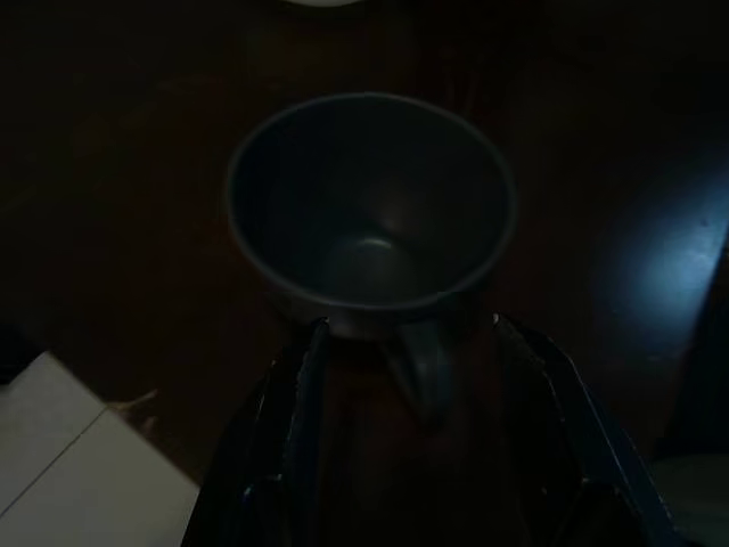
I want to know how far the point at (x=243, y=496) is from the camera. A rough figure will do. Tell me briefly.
Looks like 0.06 m.

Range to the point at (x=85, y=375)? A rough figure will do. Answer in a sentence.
The point at (x=85, y=375) sits about 0.21 m away.

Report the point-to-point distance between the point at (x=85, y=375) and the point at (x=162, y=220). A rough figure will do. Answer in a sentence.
It's about 0.09 m.

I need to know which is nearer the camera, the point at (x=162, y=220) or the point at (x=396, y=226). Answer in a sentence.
I'd say the point at (x=396, y=226).

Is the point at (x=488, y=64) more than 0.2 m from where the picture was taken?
yep

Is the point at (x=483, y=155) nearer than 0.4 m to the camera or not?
yep

